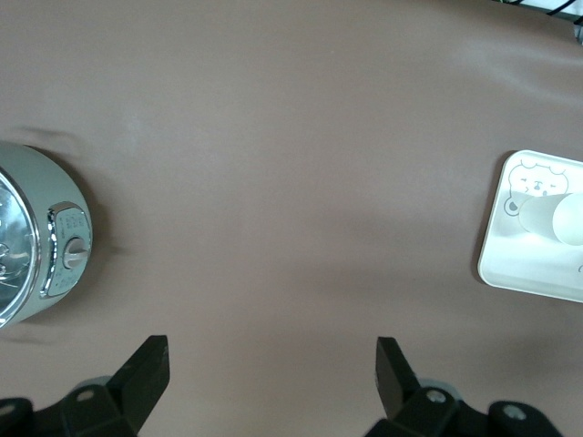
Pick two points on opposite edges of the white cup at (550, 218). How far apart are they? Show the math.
True span ≈ 6.1 cm
Opposite edges: (550, 196), (550, 238)
Span in pixels = 238 − 196 = 42 px
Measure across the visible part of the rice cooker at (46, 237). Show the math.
True span ≈ 19.9 cm
Opposite edges: (46, 157), (46, 307)
Span in pixels = 307 − 157 = 150 px
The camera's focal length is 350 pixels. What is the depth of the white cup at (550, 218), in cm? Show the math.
Distance = focal length × true span ÷ span in pixels = 350 × 6.1 ÷ 42 = 50.8 cm
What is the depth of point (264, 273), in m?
0.55
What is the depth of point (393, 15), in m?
0.52
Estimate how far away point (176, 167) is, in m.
0.53
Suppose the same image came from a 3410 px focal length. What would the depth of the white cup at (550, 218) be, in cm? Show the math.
Distance = focal length × true span ÷ span in pixels = 3410 × 6.1 ÷ 42 = 495.3 cm
